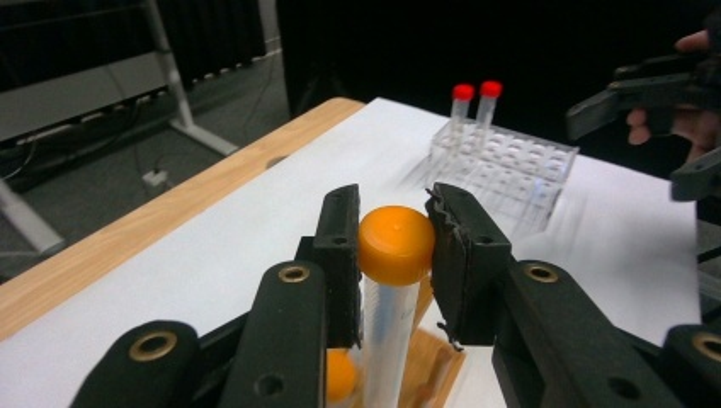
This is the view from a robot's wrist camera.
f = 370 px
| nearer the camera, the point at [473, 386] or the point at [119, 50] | point at [473, 386] |
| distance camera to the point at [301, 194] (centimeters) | 47.3 |
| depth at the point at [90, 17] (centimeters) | 159.1 |
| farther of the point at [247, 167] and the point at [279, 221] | point at [247, 167] |
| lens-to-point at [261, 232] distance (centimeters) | 41.9 |
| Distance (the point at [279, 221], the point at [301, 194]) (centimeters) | 5.5 |
